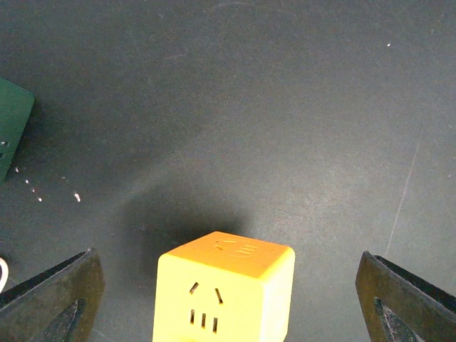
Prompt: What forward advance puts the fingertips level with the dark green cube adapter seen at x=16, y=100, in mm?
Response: 65 mm

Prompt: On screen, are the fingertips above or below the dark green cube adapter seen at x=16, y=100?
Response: below

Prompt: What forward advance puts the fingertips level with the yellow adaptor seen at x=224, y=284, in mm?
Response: 22 mm

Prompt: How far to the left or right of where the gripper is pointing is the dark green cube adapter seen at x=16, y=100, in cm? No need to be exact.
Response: left by 11 cm

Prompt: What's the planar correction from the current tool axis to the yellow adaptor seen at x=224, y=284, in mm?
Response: left by 3 mm, down by 31 mm

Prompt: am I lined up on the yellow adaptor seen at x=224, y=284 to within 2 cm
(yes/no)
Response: no

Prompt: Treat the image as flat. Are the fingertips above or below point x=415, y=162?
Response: below

